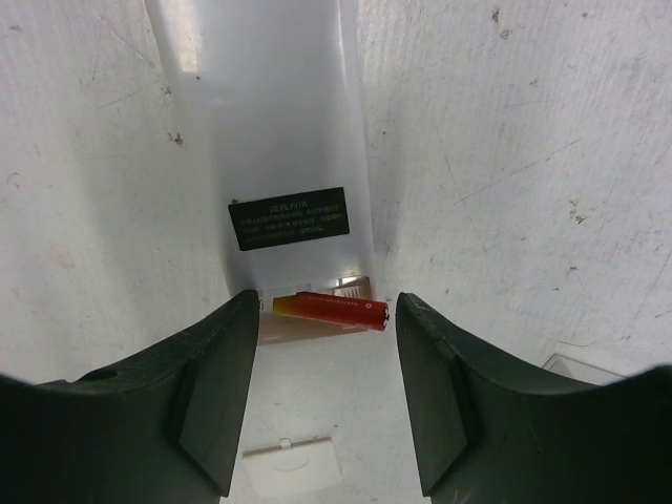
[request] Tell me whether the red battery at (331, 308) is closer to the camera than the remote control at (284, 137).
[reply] no
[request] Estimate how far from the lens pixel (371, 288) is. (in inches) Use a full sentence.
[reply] The distance from the camera to pixel (371, 288) is 5.9 inches.
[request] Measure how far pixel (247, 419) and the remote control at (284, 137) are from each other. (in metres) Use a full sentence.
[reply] A straight line from pixel (247, 419) to the remote control at (284, 137) would be 0.145 metres long.
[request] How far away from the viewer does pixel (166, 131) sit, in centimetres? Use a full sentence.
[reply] In camera coordinates, pixel (166, 131) has a depth of 13.5 centimetres.
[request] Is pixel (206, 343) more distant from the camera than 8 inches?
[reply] no
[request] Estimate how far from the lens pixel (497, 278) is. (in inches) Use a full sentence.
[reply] Pixel (497, 278) is at a depth of 6.8 inches.
